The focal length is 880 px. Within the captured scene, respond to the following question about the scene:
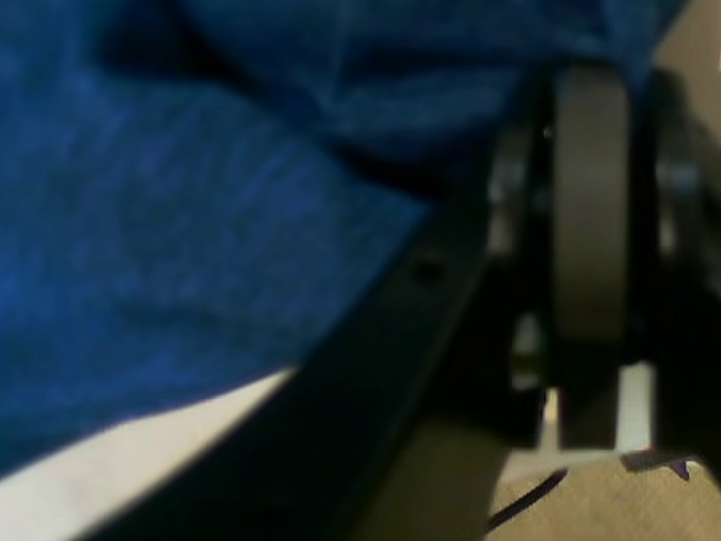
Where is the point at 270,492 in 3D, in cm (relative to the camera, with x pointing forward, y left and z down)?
(6.4, 0.5, 1.5)

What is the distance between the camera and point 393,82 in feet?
0.394

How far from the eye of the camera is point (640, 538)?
1077 millimetres

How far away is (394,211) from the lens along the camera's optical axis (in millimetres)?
129

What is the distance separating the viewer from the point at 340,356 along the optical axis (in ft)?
0.250

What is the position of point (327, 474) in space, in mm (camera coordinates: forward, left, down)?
(65, 2, 14)

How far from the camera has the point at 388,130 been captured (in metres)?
0.122

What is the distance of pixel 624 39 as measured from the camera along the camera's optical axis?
0.324ft

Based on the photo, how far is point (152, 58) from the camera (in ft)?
0.450

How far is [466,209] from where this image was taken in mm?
92

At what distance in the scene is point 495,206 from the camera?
90 millimetres
